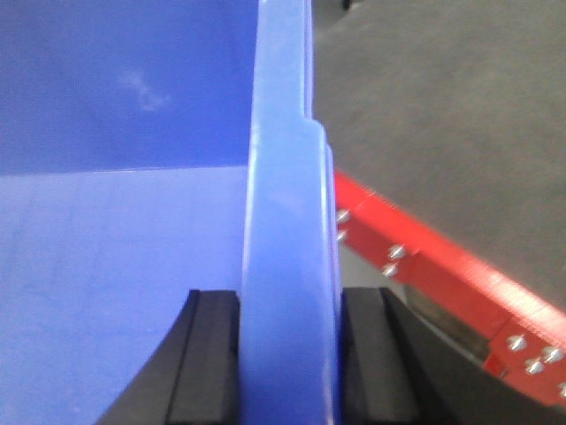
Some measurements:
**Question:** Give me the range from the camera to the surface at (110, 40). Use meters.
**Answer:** 0.230

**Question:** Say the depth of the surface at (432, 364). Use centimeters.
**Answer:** 7.6

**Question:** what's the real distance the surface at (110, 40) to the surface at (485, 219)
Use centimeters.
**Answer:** 41.0

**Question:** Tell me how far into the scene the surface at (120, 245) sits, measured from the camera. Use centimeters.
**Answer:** 29.8

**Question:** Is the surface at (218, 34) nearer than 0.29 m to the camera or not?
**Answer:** Yep.

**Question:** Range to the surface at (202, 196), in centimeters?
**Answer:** 31.3

